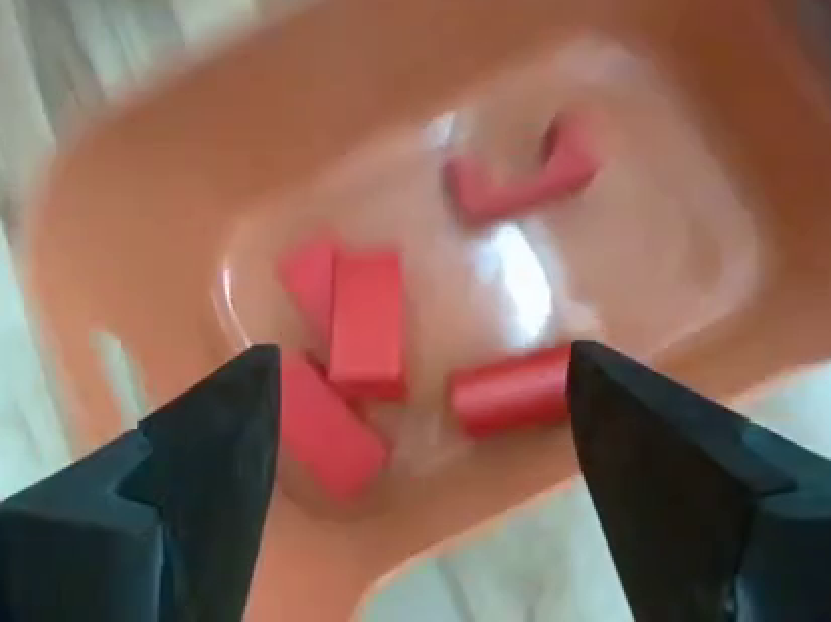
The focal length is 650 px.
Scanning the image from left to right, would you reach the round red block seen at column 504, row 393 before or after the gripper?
after
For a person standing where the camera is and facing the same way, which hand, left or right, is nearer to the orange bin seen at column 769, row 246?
right
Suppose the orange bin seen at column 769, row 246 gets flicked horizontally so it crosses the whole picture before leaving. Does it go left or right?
left
